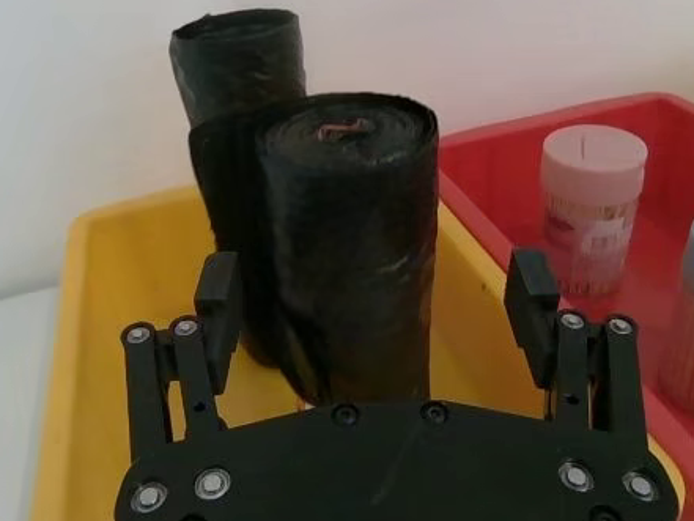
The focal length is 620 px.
Operator: I want to know how far the upright garbage bag roll near (342, 208) is from the camera.
A. 27.0 cm
B. 14.1 cm
Robot: B. 14.1 cm
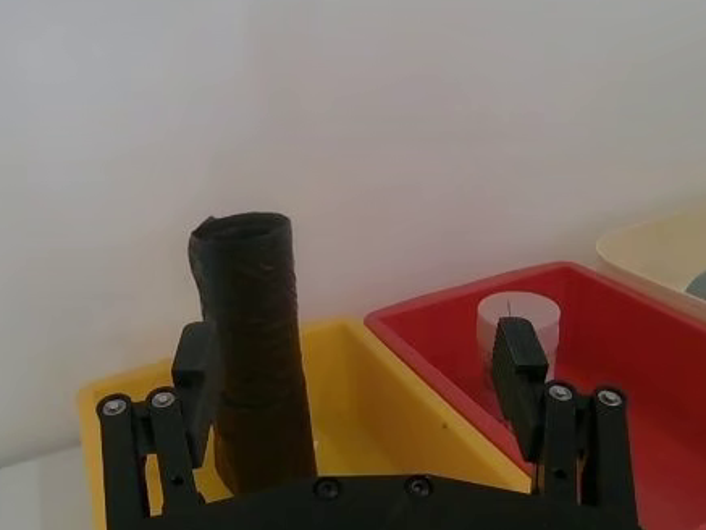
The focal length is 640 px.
Operator: I want to know how far the garbage bag near (254, 353) is from the camera.
A. 29.9 cm
B. 126.5 cm
C. 48.3 cm
D. 78.2 cm
Robot: A. 29.9 cm
